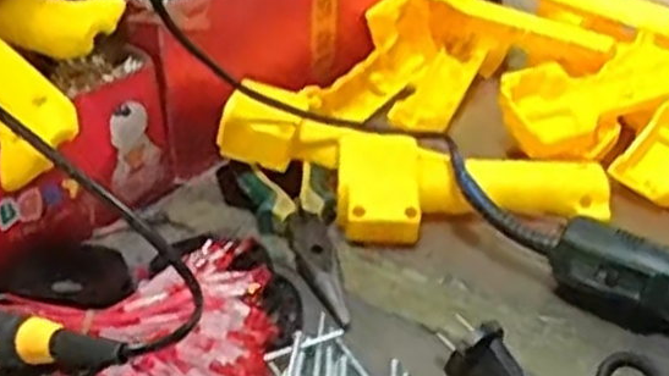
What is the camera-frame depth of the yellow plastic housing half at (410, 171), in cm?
57.6
